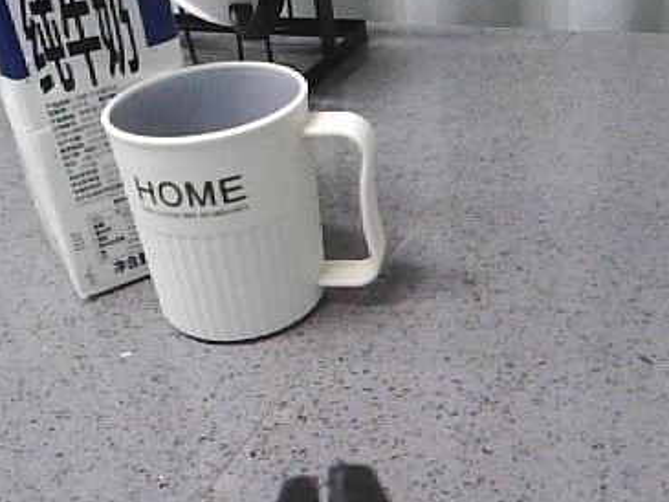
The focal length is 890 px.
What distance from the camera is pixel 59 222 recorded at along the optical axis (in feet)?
1.299

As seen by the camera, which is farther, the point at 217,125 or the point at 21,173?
the point at 21,173

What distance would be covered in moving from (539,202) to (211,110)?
0.168 m

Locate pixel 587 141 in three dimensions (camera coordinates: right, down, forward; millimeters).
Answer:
(138, -59, 496)

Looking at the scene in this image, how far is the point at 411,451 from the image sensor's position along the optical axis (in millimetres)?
309

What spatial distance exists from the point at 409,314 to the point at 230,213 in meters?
0.091

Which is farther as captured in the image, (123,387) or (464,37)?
(464,37)

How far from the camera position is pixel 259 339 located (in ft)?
1.233

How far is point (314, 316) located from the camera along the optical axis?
0.386 meters

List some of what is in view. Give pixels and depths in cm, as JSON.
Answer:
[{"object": "cup", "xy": [222, 204], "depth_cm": 33.7}]

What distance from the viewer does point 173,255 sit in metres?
0.356

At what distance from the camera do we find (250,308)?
36.5cm

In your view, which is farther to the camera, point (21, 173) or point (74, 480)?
point (21, 173)

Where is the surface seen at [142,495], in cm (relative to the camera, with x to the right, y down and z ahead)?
(-6.6, 8.4, 30.6)

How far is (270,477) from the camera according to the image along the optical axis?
30.5 cm

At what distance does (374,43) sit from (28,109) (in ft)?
1.203

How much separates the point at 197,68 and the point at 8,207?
0.652ft

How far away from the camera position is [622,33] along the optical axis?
2.075 ft
